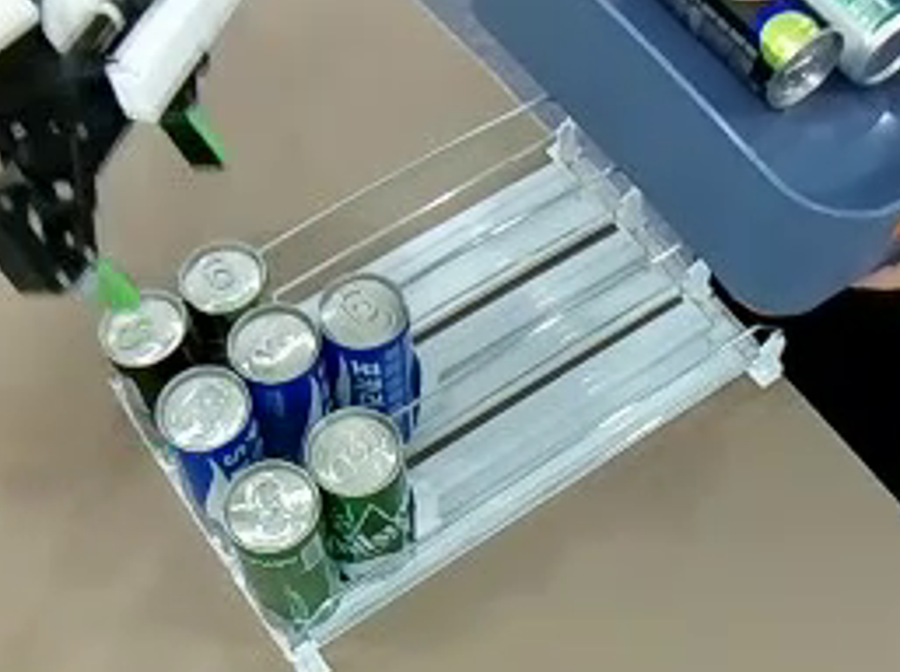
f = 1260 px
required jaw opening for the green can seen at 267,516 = 45 millimetres
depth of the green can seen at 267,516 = 633 millimetres
